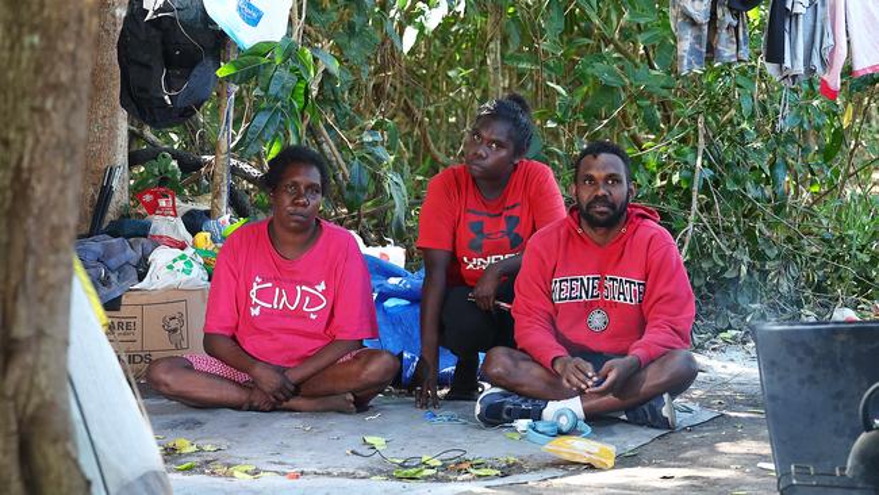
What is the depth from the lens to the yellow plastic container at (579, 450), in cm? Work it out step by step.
Edges: (545, 444), (615, 461)
True size across the line of sight ≈ 23.8 cm
Size in pixels = √((615 - 545)² + (461 - 444)²) = 72 px
Focal length ≈ 2680 px
Distance from the camera = focal length · true size / size in pixels = 2680 · 23.8 / 72 = 885.9 cm
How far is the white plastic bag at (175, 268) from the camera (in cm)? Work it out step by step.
Edges: (132, 287), (208, 285)
True size across the line of sight ≈ 32.9 cm
Size in pixels = √((208 - 132)² + (287 - 285)²) = 76 px
Distance from the camera = focal length · true size / size in pixels = 2680 · 32.9 / 76 = 1160.2 cm
